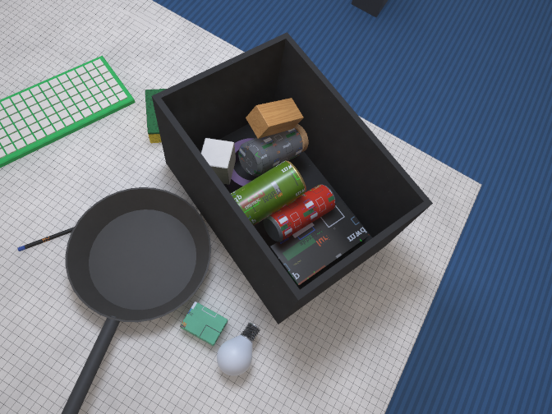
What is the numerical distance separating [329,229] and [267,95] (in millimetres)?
294

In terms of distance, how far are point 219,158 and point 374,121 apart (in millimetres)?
1386

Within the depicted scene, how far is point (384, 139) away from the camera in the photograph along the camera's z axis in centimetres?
99.4

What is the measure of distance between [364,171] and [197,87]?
0.313 meters

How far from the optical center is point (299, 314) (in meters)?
0.828

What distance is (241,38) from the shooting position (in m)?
2.133

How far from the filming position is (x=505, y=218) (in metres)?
1.933

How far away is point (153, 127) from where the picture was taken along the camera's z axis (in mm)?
892

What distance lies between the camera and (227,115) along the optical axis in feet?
2.893

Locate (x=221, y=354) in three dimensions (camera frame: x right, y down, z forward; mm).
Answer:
(-87, 237, 741)

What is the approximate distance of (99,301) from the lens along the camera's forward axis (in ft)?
2.548

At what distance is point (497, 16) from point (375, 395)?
2.309m

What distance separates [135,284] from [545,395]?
63.24 inches

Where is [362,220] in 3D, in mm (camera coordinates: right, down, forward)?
(170, 26, 896)

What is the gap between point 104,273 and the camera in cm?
81.1

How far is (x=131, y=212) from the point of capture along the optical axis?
2.820 ft

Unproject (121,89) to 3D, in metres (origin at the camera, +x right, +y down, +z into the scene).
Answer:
(-0.314, -0.238, 0.942)
